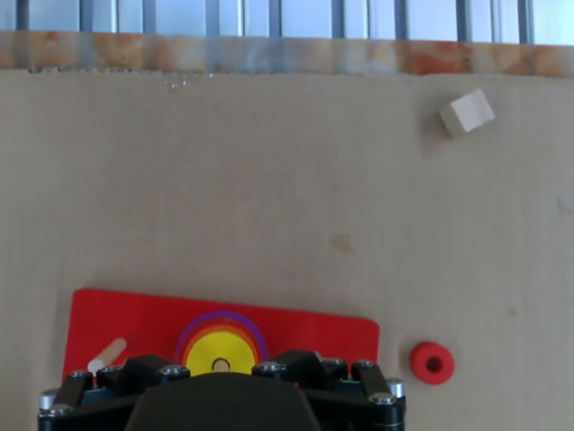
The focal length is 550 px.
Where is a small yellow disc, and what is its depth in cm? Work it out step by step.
Pixel: (221, 345)
Edge pixels: (188, 353), (253, 352)
Size in the image = sqrt((253 - 188)^2 + (353 - 352)^2) = 65 px
True size ≈ 3.4 cm
Depth = focal length * true size / size in the image = 550 * 3.4 / 65 = 28.8 cm
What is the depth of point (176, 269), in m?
0.332
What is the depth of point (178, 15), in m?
0.348
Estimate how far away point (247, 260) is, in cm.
33.3
